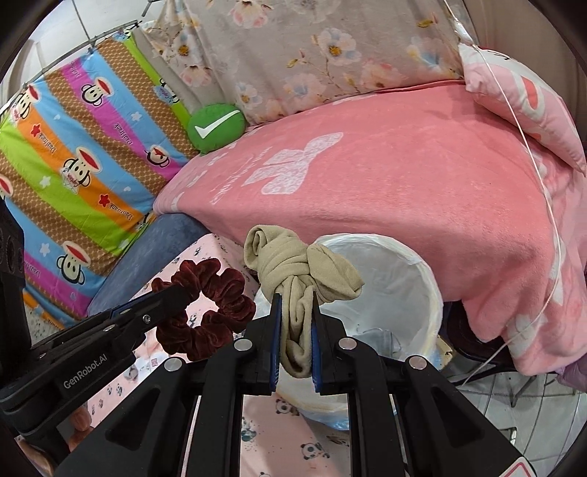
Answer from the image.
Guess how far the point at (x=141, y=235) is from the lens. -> About 100.8 centimetres.
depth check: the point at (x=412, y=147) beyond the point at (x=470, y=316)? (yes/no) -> yes
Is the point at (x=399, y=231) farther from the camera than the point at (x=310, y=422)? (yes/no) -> yes
